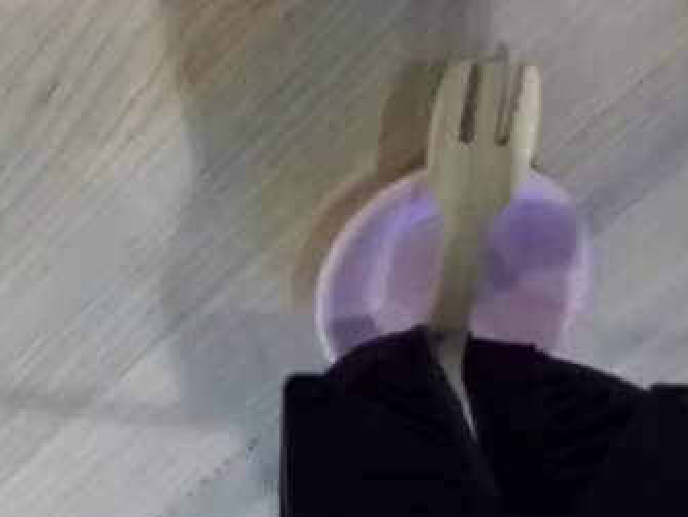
[INFO] depth reading for point (358, 203): 208 mm
[INFO] point (108, 489) depth: 229 mm
[INFO] the wooden fork seen at (476, 166) camera range: 197 mm
[INFO] excess range of point (300, 282) relative to point (129, 87): 34 mm
[INFO] point (633, 11) observed depth: 204 mm
